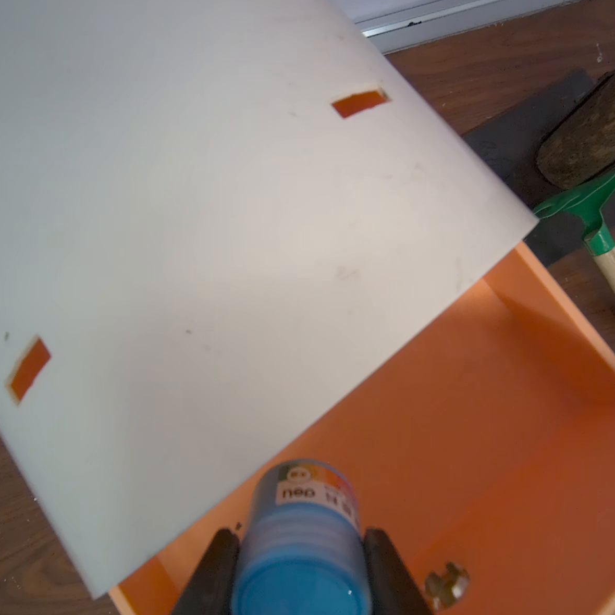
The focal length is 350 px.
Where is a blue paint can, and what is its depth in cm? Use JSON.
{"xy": [303, 543], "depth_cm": 7.7}
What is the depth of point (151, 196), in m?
0.10
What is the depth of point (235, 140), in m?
0.10
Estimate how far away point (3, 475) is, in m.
0.33
